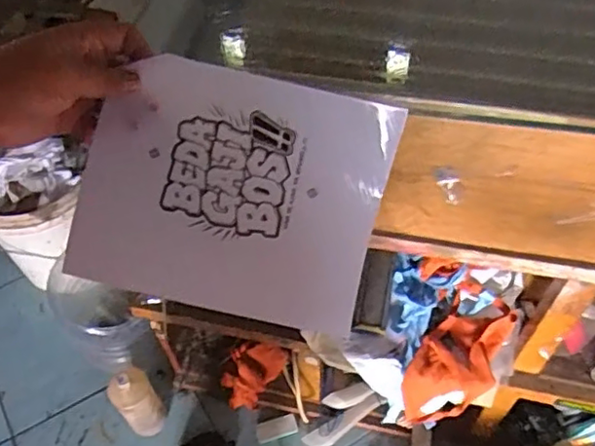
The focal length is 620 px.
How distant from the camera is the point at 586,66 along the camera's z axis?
78.3 cm

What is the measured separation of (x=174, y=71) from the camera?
1.338 feet

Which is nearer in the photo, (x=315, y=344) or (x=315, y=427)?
(x=315, y=344)

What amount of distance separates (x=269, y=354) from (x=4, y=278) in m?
0.731

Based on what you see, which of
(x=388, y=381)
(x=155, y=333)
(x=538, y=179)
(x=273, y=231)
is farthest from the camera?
(x=155, y=333)

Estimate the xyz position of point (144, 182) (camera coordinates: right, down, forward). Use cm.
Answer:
(-10.4, -2.7, 41.7)

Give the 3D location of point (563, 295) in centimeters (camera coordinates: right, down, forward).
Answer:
(34.2, 9.4, 81.9)

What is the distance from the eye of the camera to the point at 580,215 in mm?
651

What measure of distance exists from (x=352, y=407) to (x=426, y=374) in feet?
1.238

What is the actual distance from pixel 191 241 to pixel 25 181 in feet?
3.402

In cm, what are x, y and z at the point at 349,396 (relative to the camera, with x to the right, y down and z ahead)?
(10.8, 36.4, 130.9)

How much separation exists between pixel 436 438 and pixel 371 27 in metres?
0.875

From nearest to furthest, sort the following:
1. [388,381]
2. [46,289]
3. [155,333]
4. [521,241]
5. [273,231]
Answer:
[273,231], [521,241], [388,381], [155,333], [46,289]

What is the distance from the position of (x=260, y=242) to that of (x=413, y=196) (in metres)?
0.301

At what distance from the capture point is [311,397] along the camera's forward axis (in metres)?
1.342

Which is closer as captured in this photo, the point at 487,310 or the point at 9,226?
the point at 487,310

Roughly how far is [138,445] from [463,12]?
110.3 cm

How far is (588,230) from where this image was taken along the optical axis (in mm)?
665

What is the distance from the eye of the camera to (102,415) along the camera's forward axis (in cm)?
139.2

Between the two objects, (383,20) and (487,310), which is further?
(487,310)

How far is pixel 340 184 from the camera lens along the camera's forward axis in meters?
0.422

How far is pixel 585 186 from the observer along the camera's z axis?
2.025 ft

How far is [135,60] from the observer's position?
41.8 cm
